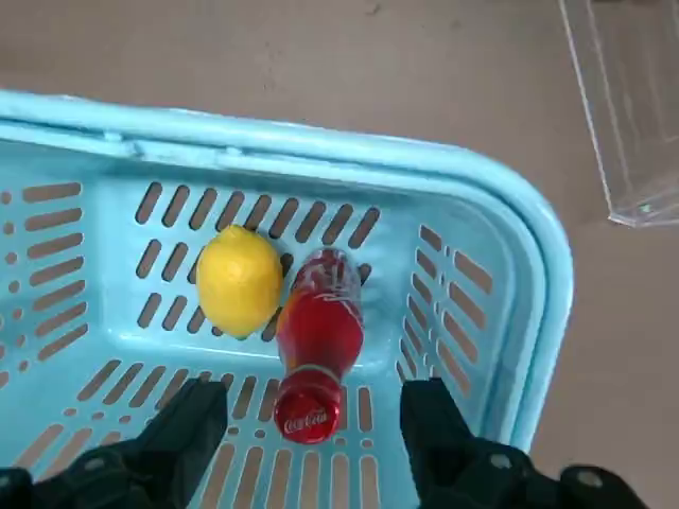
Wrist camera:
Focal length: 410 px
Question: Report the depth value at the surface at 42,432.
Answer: 266mm

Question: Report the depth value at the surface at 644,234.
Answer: 337mm

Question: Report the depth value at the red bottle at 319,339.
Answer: 210mm

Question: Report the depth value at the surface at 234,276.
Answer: 287mm

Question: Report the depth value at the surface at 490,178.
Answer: 149mm

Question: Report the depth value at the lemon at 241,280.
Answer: 288mm

